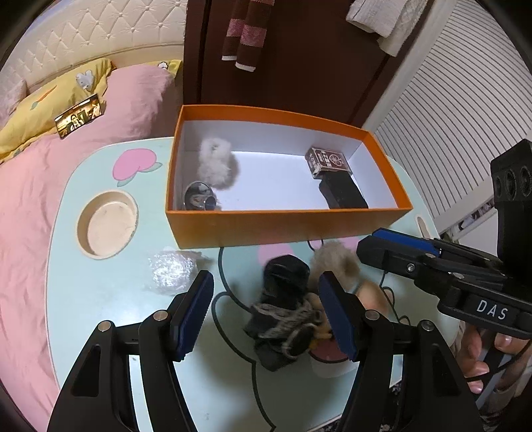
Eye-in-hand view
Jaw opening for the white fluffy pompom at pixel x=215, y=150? approx. 30 mm
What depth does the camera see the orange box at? approx. 219 mm
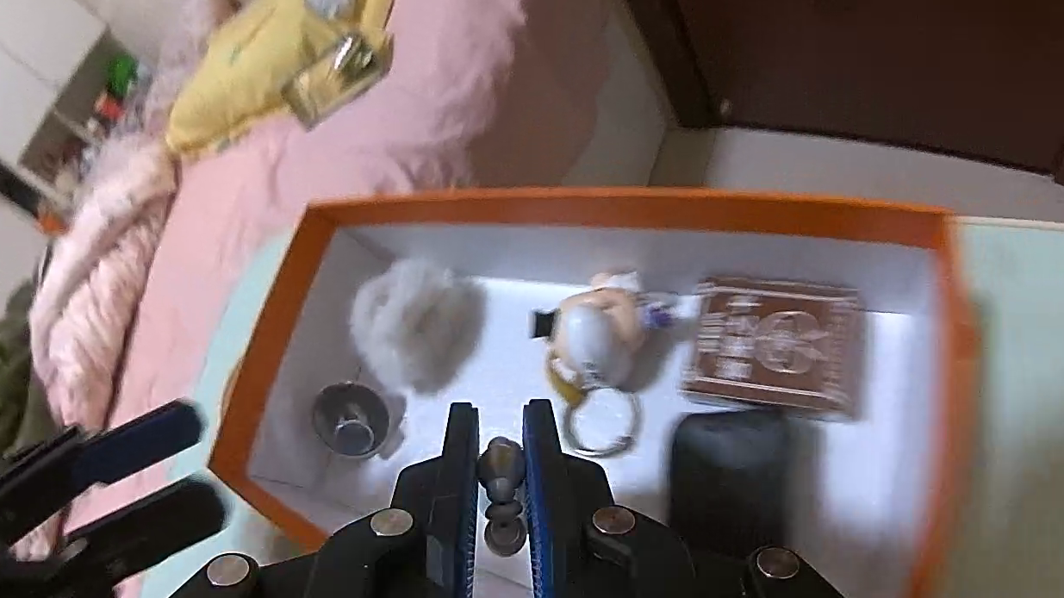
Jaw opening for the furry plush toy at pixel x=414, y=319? approx. 56 mm
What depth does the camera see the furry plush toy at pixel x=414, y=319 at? approx. 224 mm
